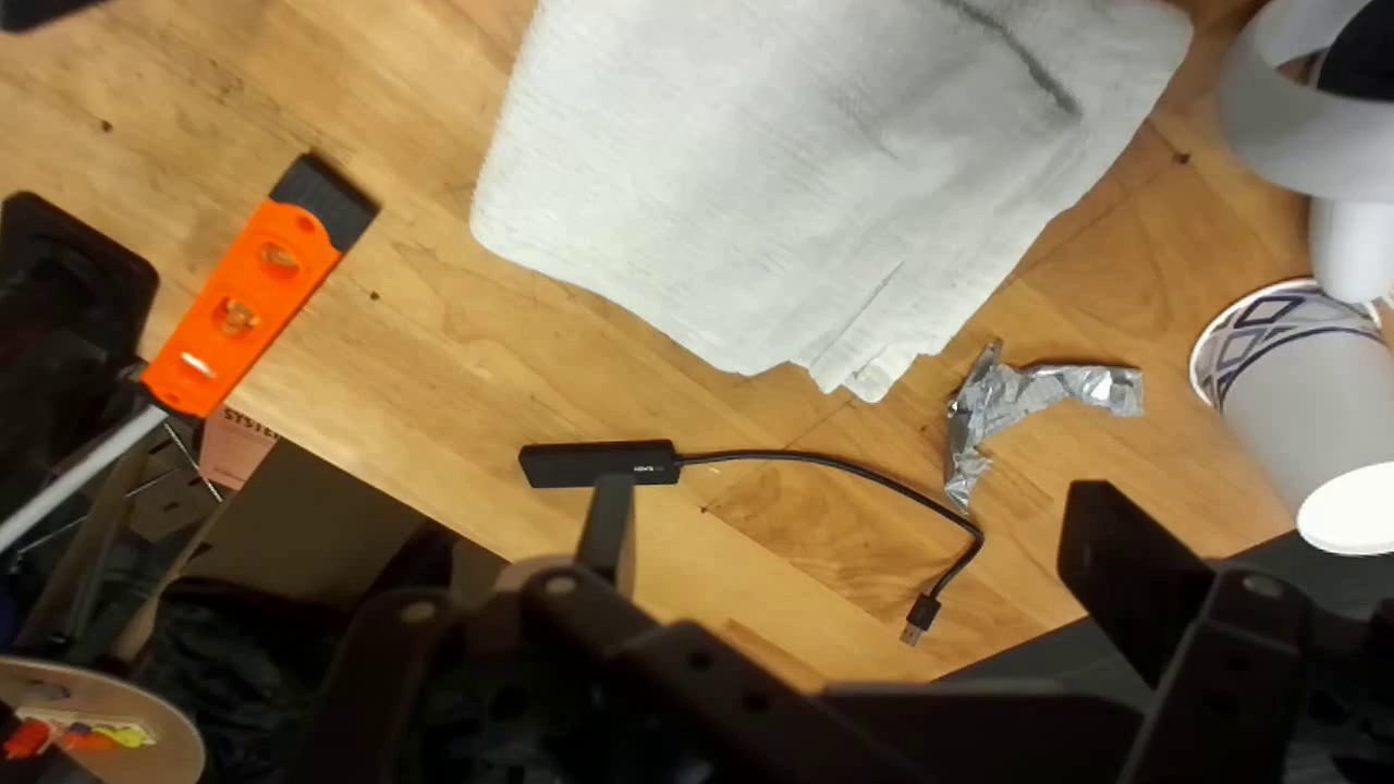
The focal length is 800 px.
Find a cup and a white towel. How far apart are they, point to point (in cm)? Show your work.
Cup: pixel (1289, 355), depth ≈ 33.0 cm
White towel: pixel (786, 167), depth ≈ 33.1 cm
Difference in the image plane ≈ 22.2 cm
Depth difference = 33.1 - 33.0 = 0.1 cm
Straight-line distance = √(difference in the image plane² + depth difference²) = √(22.2² + 0.1²) = 22.2 cm
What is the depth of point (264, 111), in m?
0.362
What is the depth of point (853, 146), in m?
0.327
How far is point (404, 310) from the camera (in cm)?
42.6
